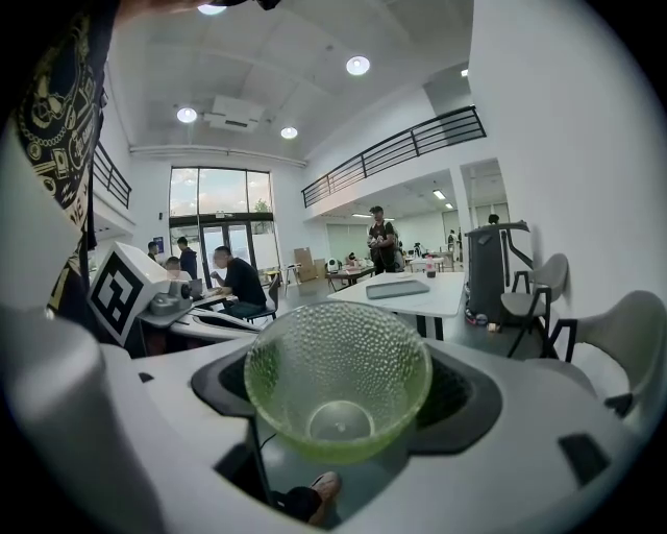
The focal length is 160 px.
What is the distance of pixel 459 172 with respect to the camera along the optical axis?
2.33 m

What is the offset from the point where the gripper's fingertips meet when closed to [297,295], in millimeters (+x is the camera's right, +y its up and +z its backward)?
(-1102, -793, -4098)

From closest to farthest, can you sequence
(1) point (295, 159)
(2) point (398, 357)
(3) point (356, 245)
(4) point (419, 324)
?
(2) point (398, 357) → (4) point (419, 324) → (1) point (295, 159) → (3) point (356, 245)

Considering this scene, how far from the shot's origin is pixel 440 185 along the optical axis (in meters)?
3.63

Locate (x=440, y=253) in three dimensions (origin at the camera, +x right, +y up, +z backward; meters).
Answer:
(3.252, 0.346, -4.511)

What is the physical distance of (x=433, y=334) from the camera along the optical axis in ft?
5.00

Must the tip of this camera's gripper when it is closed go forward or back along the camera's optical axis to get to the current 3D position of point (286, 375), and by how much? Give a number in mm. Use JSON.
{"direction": "back", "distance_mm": 19}

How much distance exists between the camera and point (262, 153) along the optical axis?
15.165 feet

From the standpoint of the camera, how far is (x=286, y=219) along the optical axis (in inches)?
228.42

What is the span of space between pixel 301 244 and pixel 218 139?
15.844 ft

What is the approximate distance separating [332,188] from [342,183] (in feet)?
2.12

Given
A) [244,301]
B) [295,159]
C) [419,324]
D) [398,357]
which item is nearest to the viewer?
[398,357]

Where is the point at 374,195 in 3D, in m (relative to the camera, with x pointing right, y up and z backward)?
(1.044, 1.978, -4.234)

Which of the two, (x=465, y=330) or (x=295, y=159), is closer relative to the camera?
(x=465, y=330)

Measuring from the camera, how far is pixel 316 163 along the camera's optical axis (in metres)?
5.46

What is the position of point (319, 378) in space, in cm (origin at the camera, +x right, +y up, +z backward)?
(-1.3, -7.7, -9.4)

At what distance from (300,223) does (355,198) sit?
279.8cm

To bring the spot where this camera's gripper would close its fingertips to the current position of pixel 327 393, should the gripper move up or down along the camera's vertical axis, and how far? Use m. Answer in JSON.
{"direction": "down", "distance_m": 0.038}

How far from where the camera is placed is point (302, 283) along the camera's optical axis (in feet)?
19.04

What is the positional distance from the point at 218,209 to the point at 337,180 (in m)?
4.09

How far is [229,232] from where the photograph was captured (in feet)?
15.48

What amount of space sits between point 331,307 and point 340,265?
4600mm

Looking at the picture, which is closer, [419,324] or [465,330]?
[419,324]

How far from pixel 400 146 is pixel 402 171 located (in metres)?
0.72

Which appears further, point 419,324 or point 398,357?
point 419,324

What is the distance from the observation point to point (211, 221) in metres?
4.26

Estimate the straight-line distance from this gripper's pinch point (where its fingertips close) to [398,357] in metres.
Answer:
0.05
